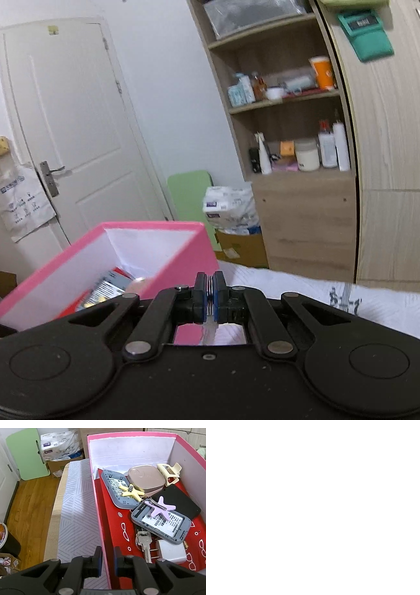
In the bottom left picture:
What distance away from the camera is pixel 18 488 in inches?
59.89

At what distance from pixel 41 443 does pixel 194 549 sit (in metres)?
1.30

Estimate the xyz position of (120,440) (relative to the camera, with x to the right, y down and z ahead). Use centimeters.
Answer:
(3.8, -15.6, 28.9)

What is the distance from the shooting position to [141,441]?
293 mm

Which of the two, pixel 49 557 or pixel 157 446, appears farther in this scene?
pixel 157 446

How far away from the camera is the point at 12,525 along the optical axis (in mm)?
1211

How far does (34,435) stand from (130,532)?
4.789ft

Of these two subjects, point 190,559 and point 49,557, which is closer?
point 190,559

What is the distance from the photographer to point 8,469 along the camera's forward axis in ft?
4.46

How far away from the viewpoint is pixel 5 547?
2.844 ft

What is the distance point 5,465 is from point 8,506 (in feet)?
1.56

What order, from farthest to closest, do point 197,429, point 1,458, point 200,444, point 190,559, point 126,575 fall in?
point 1,458 > point 200,444 > point 197,429 > point 190,559 > point 126,575

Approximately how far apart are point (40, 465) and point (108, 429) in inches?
34.94

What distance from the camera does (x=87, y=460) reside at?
404 mm

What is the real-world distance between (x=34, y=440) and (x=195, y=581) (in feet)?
5.24

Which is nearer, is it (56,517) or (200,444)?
(56,517)

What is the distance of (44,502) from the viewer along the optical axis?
4.355 feet

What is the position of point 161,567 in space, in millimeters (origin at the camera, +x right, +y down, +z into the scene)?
(37, 36, 82)

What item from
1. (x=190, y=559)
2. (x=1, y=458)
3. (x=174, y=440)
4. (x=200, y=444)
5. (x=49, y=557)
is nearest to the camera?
(x=190, y=559)

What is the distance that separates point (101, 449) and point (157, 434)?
0.14 meters

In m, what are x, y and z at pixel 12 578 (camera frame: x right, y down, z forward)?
(-0.052, 0.038, 0.064)

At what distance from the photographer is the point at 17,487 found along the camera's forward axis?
1.51 m

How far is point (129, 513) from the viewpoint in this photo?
0.27 metres
